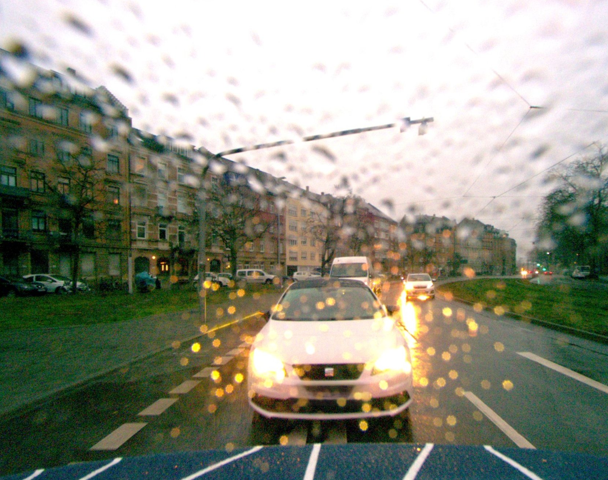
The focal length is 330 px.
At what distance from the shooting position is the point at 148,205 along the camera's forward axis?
3977 cm

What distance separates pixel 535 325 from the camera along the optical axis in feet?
27.5

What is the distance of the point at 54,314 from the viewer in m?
13.0

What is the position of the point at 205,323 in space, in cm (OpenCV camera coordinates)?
(-315, 272, 1059)

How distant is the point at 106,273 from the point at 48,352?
32.2 metres

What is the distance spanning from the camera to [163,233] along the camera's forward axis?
46905 millimetres

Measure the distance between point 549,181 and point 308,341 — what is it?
49993 millimetres

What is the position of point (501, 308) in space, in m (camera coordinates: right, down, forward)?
(7.52, 2.62, 12.13)

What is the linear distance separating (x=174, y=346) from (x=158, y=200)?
119ft

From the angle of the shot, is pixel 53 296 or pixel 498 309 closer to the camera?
pixel 498 309

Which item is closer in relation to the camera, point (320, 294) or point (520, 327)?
point (320, 294)

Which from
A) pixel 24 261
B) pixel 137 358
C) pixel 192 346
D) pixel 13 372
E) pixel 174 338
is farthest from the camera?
pixel 24 261

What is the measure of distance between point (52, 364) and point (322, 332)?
557cm

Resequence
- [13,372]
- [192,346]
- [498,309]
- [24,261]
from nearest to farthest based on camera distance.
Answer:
1. [13,372]
2. [192,346]
3. [498,309]
4. [24,261]

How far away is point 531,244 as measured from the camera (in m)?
50.2

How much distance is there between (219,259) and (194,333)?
3886cm

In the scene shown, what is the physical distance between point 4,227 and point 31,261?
331 centimetres

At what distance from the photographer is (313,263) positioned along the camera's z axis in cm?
6549

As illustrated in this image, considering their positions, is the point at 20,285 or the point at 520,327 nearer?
the point at 520,327

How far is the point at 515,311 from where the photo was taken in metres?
11.3

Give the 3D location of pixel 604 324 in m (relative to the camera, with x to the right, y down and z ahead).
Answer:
(8.04, 2.26, 8.36)

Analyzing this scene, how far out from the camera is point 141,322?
430 inches

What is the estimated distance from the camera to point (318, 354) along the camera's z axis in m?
3.25
